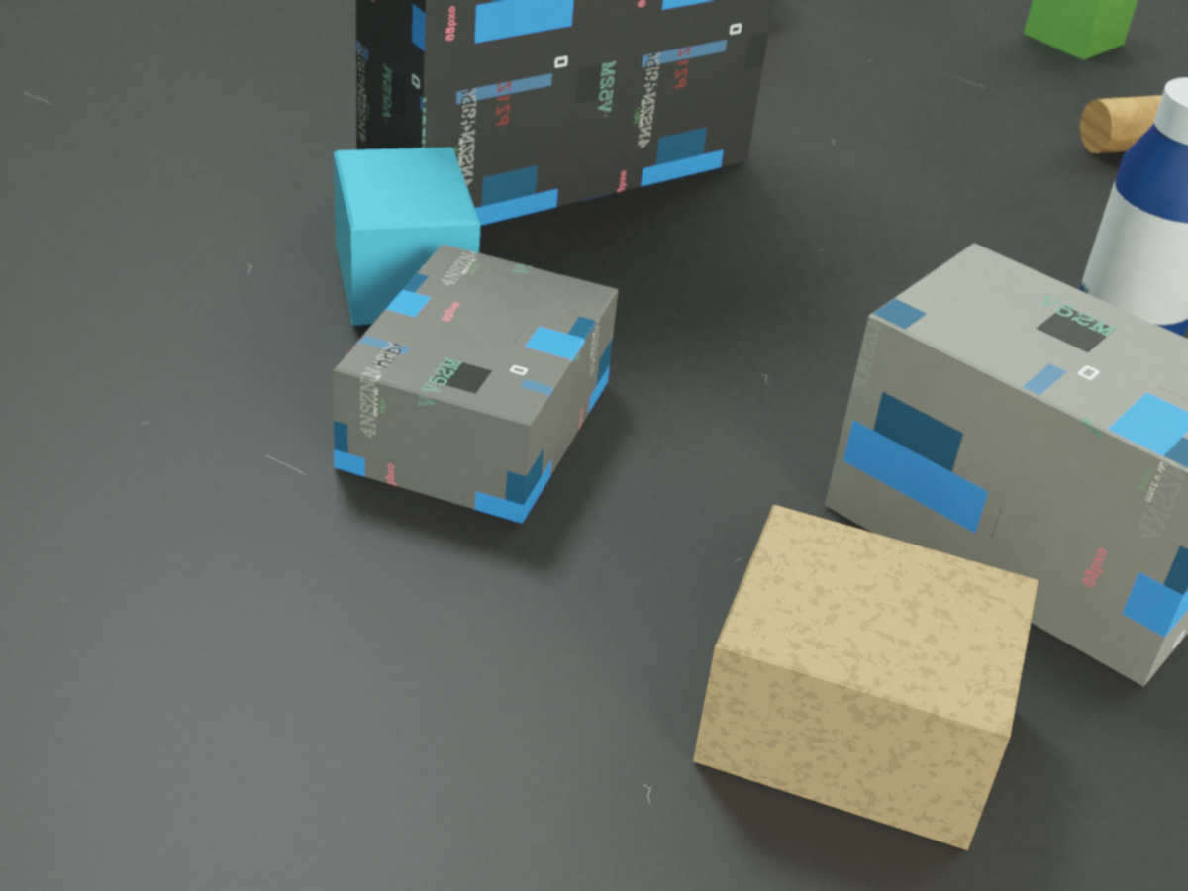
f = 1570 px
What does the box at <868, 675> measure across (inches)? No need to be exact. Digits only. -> 3
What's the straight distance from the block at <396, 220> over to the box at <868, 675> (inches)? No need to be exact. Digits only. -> 10
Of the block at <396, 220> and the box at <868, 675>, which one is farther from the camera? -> block
